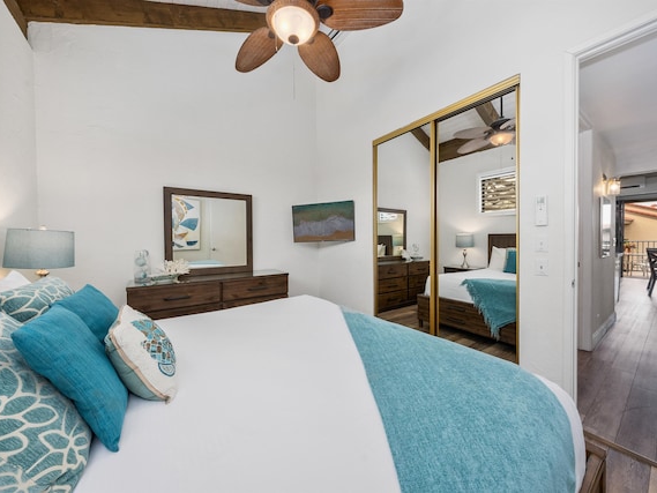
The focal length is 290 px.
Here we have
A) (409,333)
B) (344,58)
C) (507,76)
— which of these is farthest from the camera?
(344,58)

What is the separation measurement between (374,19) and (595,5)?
1.20m

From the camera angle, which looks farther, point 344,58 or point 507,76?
point 344,58

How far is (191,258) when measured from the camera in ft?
9.70

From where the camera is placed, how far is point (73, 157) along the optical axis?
244cm

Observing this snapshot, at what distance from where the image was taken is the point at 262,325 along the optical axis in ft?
5.24

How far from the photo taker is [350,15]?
1668mm

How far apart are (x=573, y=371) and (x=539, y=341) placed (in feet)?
0.71

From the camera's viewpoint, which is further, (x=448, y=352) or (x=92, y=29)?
(x=92, y=29)

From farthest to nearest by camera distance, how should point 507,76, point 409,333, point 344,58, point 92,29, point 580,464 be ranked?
point 344,58 → point 92,29 → point 507,76 → point 409,333 → point 580,464

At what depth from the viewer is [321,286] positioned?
3.86 metres

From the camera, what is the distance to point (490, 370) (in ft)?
3.49

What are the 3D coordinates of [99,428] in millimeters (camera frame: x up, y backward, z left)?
(-444, -694, 556)

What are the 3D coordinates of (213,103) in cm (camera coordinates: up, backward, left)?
(155, -311, 125)

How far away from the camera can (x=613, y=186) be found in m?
3.70

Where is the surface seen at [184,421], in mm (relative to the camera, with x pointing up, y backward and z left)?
(-491, -800, 404)

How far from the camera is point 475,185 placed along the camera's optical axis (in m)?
2.30

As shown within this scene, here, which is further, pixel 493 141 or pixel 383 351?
pixel 493 141

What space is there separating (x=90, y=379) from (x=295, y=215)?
296 cm

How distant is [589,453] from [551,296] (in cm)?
92

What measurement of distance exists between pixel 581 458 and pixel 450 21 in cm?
283

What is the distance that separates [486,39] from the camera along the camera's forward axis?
206cm

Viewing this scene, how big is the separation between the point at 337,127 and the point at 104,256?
2.84 metres
